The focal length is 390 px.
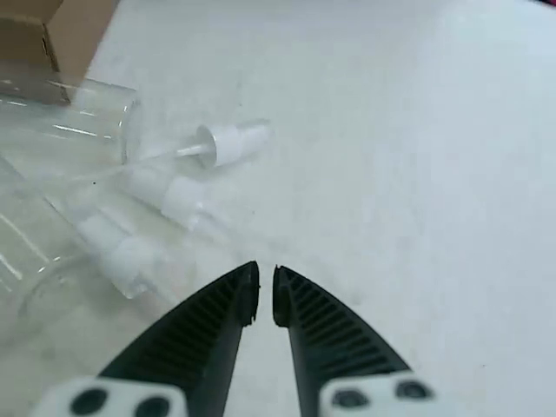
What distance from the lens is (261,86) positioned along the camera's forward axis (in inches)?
10.60

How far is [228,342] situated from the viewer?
102 mm

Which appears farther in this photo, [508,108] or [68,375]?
[508,108]

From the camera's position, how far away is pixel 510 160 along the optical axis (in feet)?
0.93

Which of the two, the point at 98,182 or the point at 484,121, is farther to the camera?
the point at 484,121

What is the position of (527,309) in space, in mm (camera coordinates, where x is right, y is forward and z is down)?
(136, 222, 57)

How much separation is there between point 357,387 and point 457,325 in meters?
0.15

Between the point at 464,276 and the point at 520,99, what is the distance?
0.18m

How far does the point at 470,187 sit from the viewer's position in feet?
0.86

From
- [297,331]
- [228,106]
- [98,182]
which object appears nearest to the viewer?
[297,331]

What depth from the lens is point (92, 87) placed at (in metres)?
0.24

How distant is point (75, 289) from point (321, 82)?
20.6 cm

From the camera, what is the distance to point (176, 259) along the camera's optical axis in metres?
0.20

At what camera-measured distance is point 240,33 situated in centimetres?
29.2

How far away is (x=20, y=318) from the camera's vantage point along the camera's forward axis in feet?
0.55

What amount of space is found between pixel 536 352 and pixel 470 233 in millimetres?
73

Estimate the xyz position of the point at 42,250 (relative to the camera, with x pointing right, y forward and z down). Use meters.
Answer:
(-0.113, 0.182, 0.019)

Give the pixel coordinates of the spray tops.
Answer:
(228, 143)
